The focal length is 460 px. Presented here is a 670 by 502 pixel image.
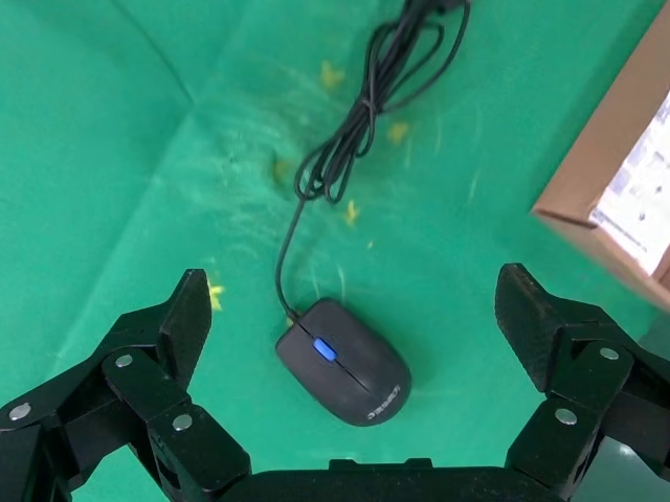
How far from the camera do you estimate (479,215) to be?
330mm

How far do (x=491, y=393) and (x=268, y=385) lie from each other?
197 mm

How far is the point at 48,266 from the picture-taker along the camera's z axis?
242 millimetres

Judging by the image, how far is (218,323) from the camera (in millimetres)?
286

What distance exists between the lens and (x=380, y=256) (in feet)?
1.023

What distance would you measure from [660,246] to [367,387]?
0.289 meters

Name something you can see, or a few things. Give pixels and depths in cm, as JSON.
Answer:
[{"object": "black mouse", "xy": [345, 361], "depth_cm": 30.9}]

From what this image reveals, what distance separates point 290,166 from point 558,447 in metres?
0.222

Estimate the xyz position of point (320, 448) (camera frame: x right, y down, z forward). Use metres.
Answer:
(-0.011, 0.150, 0.345)

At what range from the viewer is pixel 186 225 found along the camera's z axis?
261 millimetres

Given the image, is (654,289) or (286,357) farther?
(654,289)

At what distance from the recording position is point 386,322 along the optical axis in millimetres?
330

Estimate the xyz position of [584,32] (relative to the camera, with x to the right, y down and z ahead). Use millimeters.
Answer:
(169, -148, 313)

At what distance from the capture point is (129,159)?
240 mm

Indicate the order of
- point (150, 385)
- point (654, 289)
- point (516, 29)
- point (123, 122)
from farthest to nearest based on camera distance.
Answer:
point (654, 289) > point (516, 29) > point (123, 122) > point (150, 385)

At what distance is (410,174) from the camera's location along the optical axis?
301mm

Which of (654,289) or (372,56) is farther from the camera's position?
(654,289)

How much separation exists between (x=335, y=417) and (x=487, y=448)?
6.36 inches
